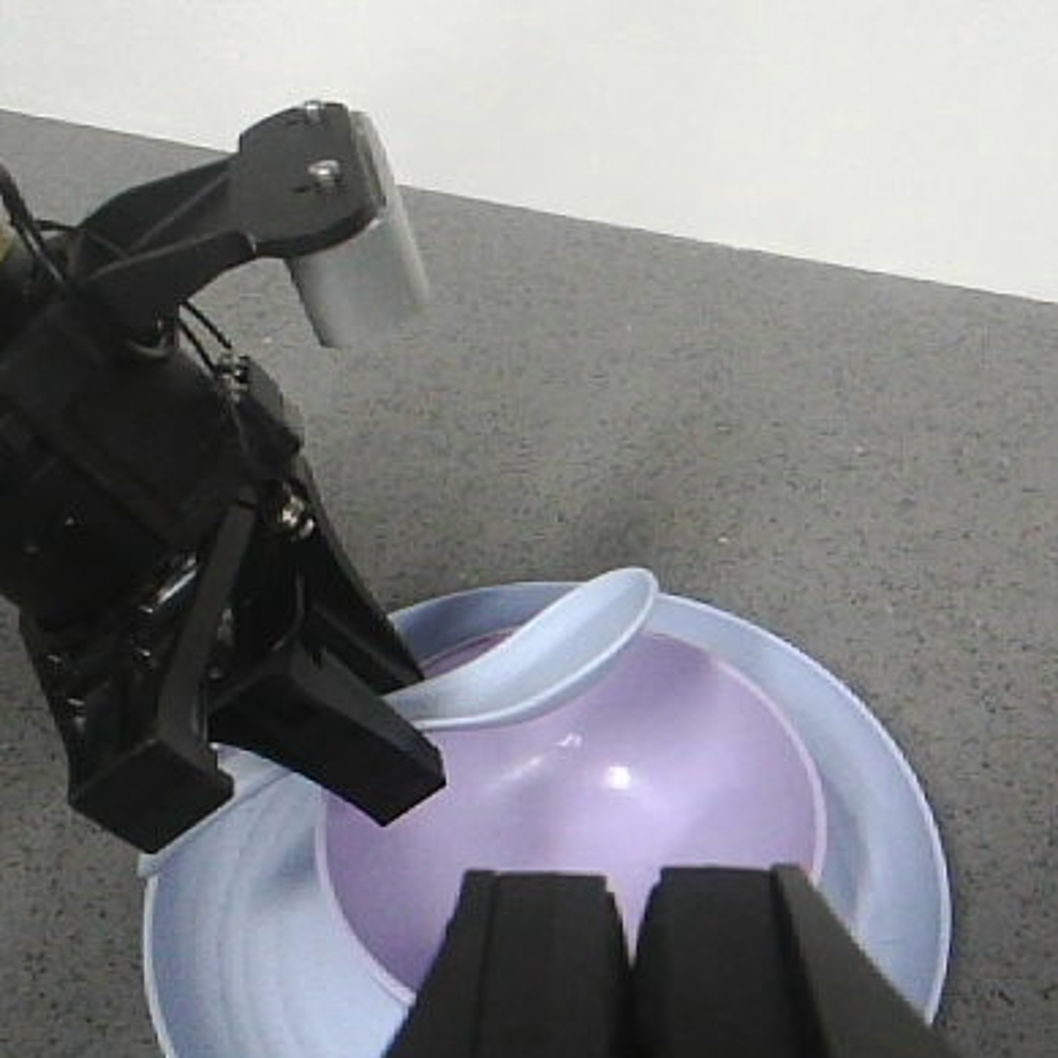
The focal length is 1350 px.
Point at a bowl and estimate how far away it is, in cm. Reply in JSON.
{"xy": [670, 762], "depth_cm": 40.6}
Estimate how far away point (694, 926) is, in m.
0.105
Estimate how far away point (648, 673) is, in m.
0.402
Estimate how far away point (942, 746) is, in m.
0.445
